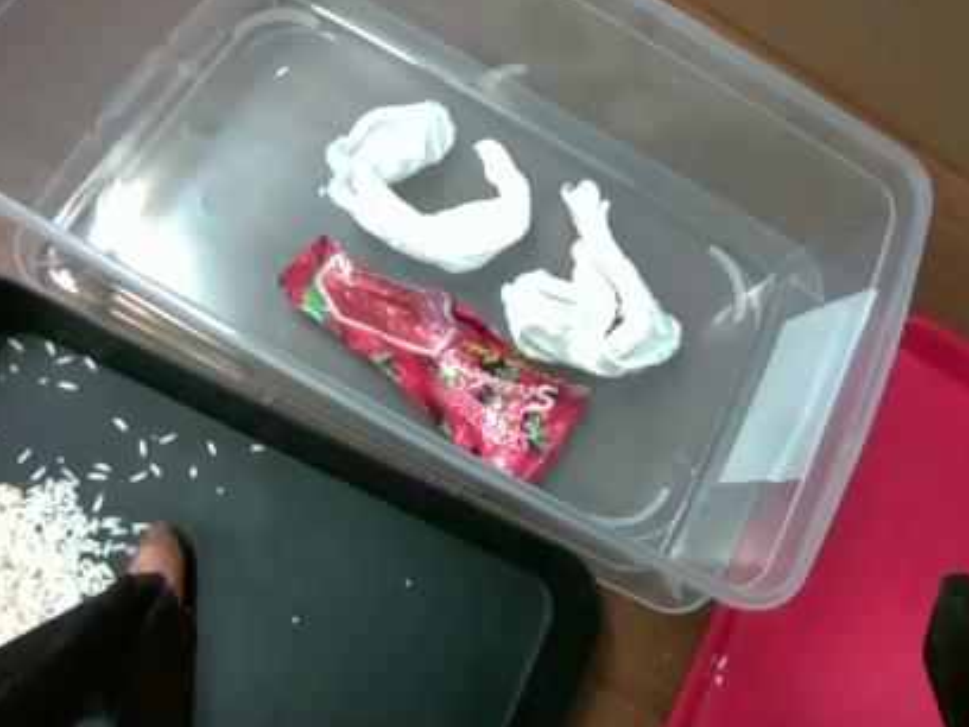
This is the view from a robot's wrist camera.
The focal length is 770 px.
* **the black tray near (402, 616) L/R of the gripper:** left
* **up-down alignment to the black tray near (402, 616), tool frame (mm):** down by 161
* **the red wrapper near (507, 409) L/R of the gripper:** left
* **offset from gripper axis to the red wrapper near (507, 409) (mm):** left by 21, then down by 95
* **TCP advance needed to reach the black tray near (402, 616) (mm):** 156
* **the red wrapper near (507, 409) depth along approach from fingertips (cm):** 20.6
